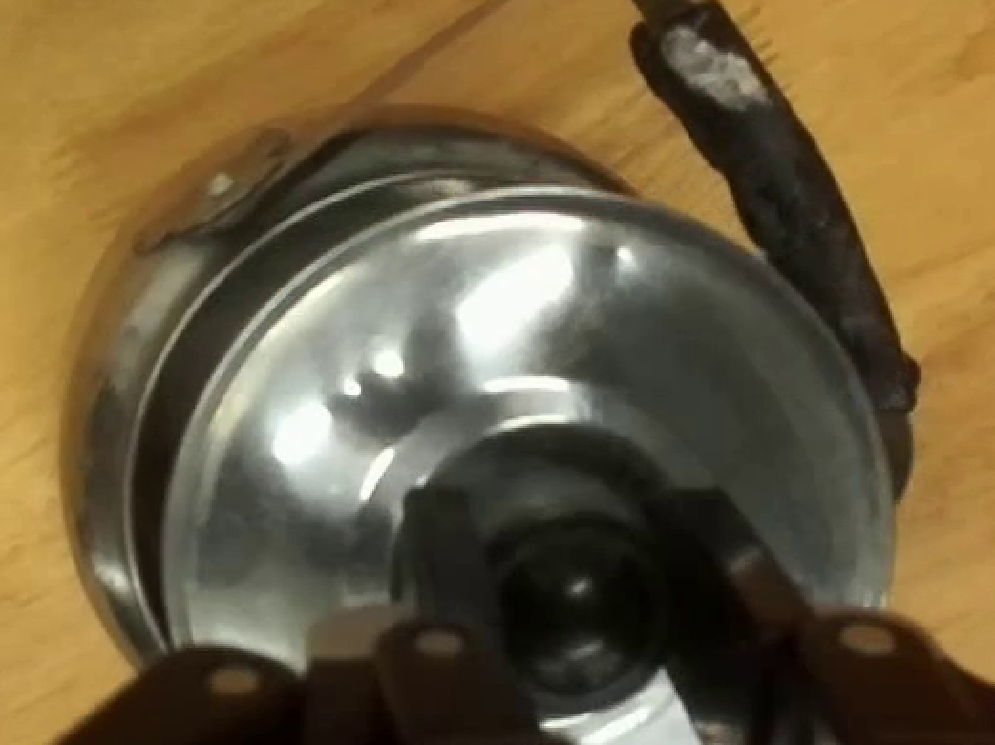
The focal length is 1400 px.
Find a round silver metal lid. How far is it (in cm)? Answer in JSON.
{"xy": [531, 312], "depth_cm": 17.1}
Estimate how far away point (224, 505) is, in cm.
17.3
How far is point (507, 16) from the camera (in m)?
0.264
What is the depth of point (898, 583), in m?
0.311
